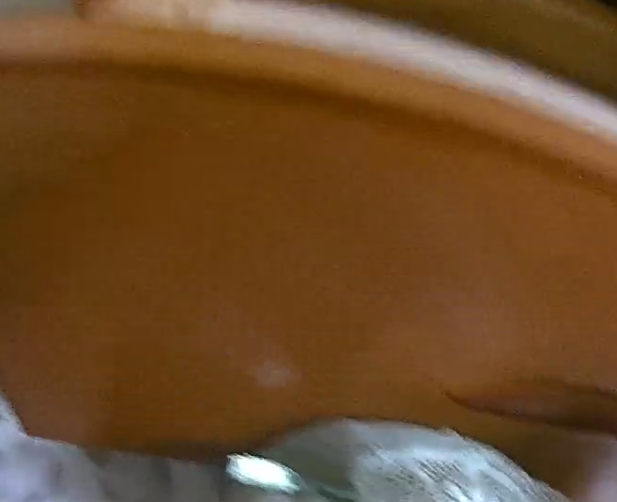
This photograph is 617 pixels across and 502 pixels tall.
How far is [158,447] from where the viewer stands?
0.604 feet

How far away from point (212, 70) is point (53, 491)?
0.279 m

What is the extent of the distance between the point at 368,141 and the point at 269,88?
0.062ft

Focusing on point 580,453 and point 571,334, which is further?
point 580,453

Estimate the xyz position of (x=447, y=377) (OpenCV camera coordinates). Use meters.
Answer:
(0.036, 0.032, 0.143)

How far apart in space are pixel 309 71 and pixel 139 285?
0.063 meters

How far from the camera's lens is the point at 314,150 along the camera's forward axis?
99mm

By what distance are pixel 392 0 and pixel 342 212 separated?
12.18 inches

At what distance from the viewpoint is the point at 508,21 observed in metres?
0.364

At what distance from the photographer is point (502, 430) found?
160mm

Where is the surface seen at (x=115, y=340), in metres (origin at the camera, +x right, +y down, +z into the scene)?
(-0.050, 0.020, 0.142)

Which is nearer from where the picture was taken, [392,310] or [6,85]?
[6,85]

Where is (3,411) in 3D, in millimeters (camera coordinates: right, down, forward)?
(-190, 82, 309)

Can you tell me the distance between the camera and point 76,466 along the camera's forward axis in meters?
0.294

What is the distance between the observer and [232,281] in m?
0.124

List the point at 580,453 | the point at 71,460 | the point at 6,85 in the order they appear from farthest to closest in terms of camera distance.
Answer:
the point at 71,460, the point at 580,453, the point at 6,85

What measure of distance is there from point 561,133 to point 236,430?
12.8cm

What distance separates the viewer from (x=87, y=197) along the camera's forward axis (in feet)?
0.357

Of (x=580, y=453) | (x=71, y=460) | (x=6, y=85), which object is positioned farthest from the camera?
(x=71, y=460)

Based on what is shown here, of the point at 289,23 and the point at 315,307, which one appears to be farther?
the point at 289,23

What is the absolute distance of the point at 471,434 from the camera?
163 millimetres

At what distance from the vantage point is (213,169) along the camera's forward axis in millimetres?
103

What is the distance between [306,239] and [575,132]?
55mm
